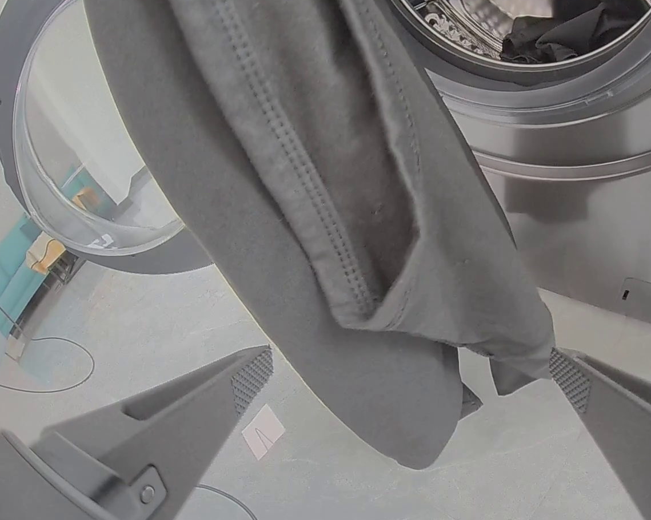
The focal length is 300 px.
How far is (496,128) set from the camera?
8.90 inches

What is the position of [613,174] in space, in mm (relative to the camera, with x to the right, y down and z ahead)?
(230, -61, 160)

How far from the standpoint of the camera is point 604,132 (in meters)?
0.14

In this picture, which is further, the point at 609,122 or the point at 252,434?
the point at 252,434

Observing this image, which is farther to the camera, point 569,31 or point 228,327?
point 228,327

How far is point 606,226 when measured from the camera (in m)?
0.20

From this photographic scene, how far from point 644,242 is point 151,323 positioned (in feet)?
3.90

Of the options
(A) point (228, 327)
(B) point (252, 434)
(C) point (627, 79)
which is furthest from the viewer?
(A) point (228, 327)

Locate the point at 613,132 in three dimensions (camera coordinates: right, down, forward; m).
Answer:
(0.211, -0.089, 0.139)

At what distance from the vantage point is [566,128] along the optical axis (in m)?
0.17

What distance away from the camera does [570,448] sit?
24.5cm

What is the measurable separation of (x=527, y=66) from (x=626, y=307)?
12.70 inches

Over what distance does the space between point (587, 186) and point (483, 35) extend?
1.253 ft

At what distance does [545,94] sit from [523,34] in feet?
0.43

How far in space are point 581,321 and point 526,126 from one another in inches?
11.32

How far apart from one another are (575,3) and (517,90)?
277 millimetres

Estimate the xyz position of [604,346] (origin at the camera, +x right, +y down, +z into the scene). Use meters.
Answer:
(0.340, 0.132, 0.272)

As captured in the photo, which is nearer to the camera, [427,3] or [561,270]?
[561,270]

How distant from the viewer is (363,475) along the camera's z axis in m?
0.38

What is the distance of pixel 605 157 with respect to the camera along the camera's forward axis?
0.16m

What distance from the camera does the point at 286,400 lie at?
52.1cm

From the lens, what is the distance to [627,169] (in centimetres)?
14.7

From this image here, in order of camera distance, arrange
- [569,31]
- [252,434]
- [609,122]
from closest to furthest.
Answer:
[609,122] < [569,31] < [252,434]
